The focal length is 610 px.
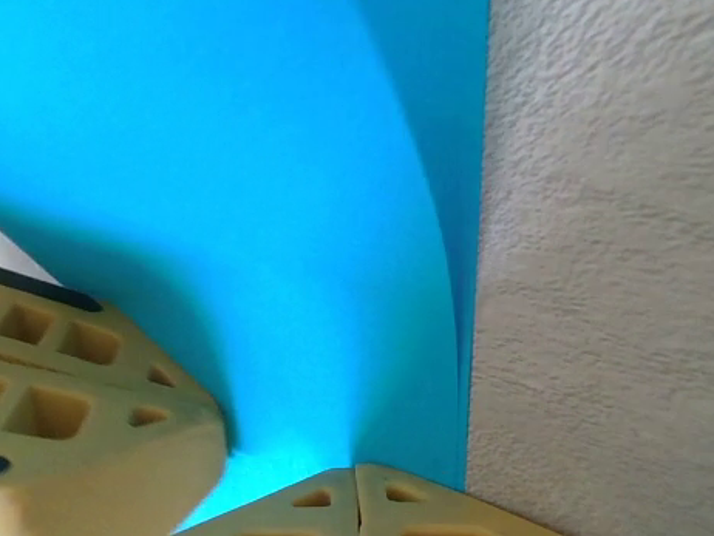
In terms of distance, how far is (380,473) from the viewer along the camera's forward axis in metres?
0.09

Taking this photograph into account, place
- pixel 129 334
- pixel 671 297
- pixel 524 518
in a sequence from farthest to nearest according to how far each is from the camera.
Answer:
1. pixel 129 334
2. pixel 524 518
3. pixel 671 297

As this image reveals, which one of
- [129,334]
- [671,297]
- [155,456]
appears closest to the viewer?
[671,297]

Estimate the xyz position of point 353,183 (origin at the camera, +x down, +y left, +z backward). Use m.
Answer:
(-0.009, 0.000, -0.067)

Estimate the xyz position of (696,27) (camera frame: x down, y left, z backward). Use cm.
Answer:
(-1.6, -2.3, -4.1)

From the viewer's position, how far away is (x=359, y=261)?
7.1 centimetres

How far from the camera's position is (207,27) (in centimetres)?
6.7

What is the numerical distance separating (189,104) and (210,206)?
0.01m

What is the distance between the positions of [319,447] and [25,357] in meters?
0.05

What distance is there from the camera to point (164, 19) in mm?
68

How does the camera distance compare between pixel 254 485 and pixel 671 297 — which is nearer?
pixel 671 297

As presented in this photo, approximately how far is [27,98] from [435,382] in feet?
0.21

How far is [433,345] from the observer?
0.07m

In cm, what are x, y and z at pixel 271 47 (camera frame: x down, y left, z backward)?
(-2.4, 0.9, -6.5)

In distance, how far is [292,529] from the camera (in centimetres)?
7.1

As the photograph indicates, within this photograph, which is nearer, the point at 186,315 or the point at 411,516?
the point at 411,516

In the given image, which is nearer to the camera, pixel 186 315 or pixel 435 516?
pixel 435 516

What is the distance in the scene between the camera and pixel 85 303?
0.12 meters

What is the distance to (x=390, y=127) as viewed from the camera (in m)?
0.06

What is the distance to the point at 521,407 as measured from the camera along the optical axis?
0.07m

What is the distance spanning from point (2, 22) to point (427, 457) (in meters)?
0.07

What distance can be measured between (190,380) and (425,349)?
5.8 centimetres
